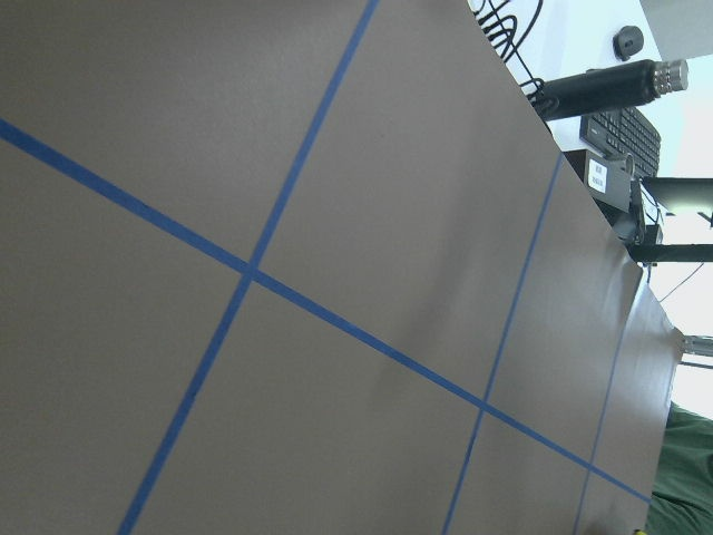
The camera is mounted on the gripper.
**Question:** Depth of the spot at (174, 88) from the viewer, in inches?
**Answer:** 14.4in.

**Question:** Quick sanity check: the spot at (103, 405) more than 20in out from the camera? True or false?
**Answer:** False.

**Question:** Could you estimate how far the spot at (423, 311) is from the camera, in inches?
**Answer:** 22.4in.

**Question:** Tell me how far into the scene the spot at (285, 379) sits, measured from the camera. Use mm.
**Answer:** 444mm.

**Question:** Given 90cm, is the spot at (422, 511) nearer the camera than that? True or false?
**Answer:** True.

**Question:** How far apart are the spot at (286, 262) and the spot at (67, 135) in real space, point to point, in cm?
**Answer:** 18.6cm.

